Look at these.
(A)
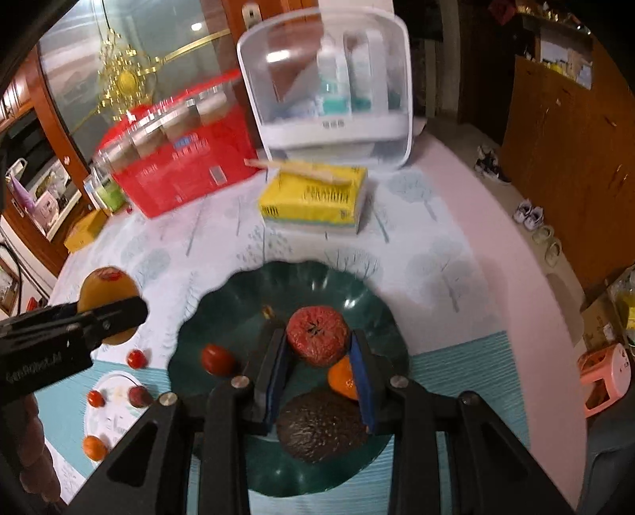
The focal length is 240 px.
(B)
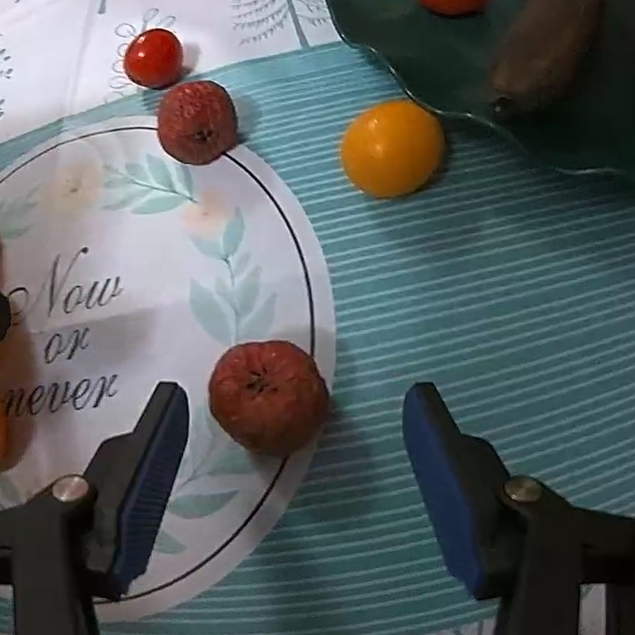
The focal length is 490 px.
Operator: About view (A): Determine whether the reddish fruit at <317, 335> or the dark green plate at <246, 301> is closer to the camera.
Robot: The reddish fruit
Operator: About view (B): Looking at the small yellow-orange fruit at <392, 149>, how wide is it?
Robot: 35 millimetres
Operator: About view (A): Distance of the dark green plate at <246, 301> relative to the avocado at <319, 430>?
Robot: 165 millimetres
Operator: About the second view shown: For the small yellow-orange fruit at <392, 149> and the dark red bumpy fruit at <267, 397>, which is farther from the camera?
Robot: The small yellow-orange fruit
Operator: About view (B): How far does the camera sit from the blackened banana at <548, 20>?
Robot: 145 millimetres
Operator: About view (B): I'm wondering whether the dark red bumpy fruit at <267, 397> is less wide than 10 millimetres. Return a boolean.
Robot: False
